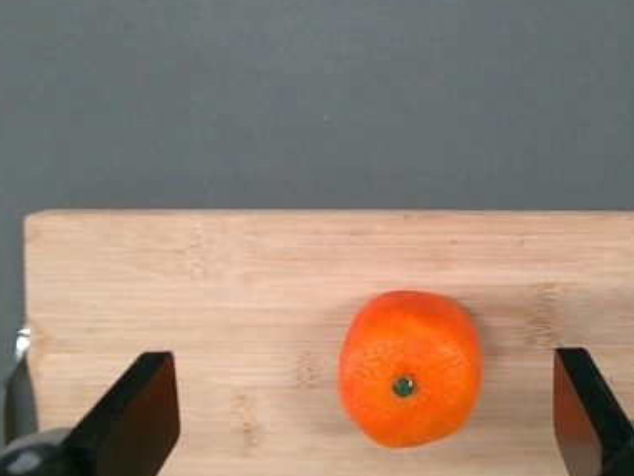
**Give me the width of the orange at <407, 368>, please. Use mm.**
65 mm.

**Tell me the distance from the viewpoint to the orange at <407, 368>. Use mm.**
281 mm.

